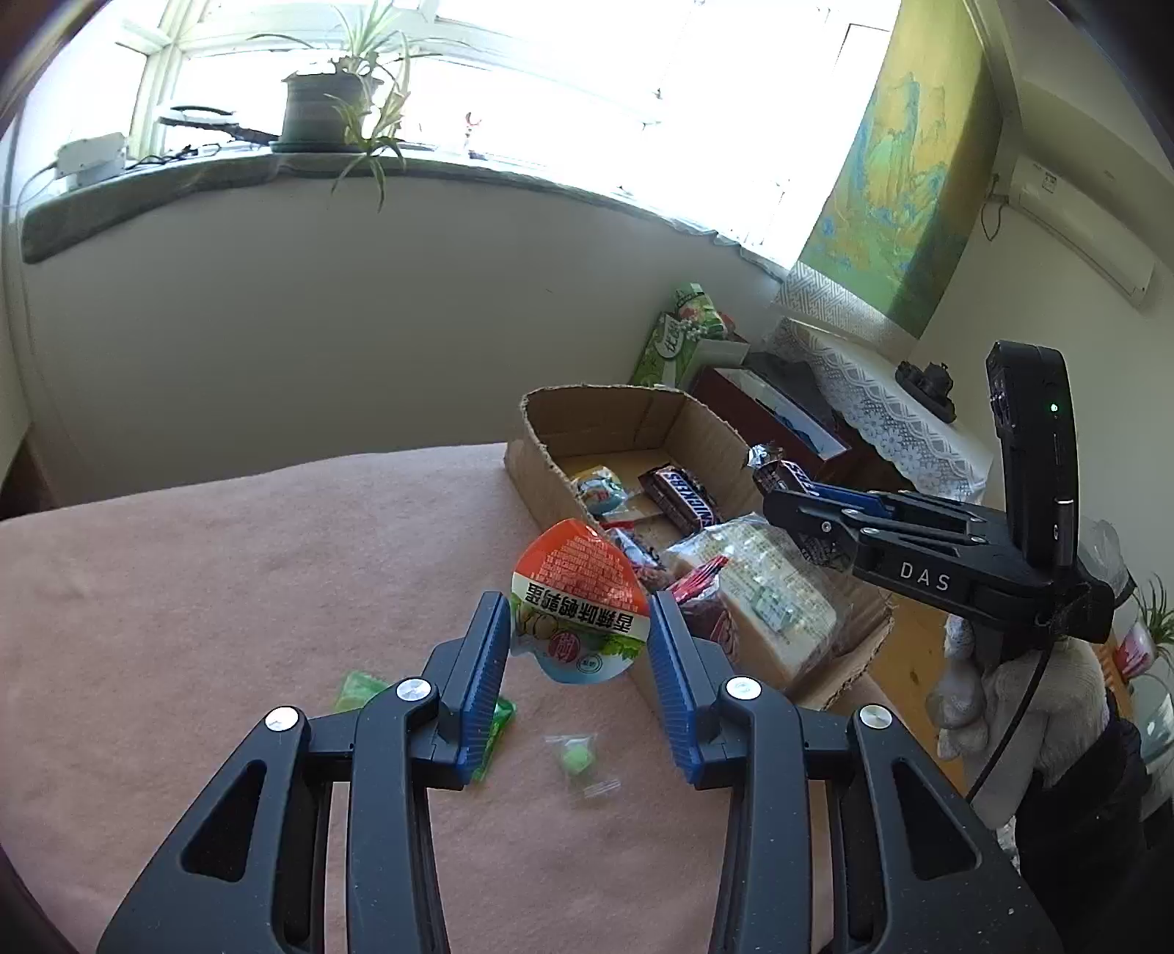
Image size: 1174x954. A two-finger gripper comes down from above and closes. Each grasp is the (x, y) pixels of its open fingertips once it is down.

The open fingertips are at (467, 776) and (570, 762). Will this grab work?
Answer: No

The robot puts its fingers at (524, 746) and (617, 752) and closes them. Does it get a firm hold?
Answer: Yes

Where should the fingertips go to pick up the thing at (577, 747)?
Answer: [[536, 759], [607, 760]]

